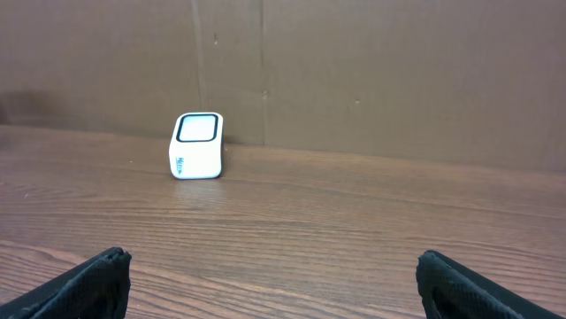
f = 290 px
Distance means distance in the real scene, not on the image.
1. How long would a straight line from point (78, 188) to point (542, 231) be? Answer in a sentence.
I'd say 28.2 inches.
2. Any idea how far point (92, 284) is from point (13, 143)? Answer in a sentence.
They're about 32.7 inches apart.
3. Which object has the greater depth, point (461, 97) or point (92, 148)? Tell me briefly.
Probably point (92, 148).
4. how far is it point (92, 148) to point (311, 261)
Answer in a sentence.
My estimate is 22.5 inches.
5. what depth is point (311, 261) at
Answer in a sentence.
That's 13.4 inches.
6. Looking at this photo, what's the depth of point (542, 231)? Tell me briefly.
Around 15.4 inches.
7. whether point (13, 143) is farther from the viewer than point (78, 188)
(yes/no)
yes
